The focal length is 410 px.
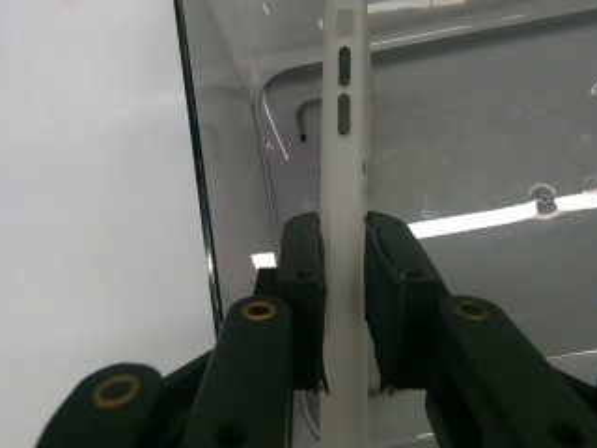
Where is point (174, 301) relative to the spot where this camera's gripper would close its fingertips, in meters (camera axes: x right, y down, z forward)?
(-0.063, 0.026, 0.057)

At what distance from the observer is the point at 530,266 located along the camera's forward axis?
162 millimetres

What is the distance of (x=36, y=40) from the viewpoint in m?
0.200

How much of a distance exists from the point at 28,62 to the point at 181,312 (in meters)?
0.147

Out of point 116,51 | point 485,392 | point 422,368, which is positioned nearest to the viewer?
point 485,392

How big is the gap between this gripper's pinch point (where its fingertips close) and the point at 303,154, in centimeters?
7.6

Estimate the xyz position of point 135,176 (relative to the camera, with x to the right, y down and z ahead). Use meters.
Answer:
(-0.074, -0.021, 0.182)

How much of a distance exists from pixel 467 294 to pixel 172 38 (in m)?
0.178

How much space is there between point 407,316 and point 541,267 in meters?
0.117

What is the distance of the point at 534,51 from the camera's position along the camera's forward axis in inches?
7.10

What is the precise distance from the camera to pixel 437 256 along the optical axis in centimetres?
16.5

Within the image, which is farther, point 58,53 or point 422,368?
point 58,53

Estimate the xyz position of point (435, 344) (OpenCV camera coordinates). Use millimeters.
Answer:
(24, 21, 71)

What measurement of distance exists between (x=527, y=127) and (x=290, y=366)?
164 millimetres

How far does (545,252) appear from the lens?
0.534 ft

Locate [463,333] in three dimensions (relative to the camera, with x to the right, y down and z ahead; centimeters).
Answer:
(2.6, 1.7, 6.4)

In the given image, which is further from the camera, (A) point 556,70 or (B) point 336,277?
(A) point 556,70

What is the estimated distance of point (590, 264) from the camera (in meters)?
0.161

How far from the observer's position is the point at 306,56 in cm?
18.7

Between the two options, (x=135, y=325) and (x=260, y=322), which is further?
(x=135, y=325)

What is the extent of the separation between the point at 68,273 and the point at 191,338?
62 mm

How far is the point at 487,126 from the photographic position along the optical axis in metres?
0.175

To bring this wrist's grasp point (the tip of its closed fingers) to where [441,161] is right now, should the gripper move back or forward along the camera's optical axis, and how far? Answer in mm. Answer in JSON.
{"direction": "forward", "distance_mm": 61}

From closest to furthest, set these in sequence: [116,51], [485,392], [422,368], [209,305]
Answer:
[485,392]
[422,368]
[209,305]
[116,51]

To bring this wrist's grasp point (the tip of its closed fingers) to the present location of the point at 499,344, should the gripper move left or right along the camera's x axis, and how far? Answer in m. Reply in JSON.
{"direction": "right", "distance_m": 0.020}

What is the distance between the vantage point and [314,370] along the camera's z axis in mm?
77

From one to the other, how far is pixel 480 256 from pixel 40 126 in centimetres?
20.8
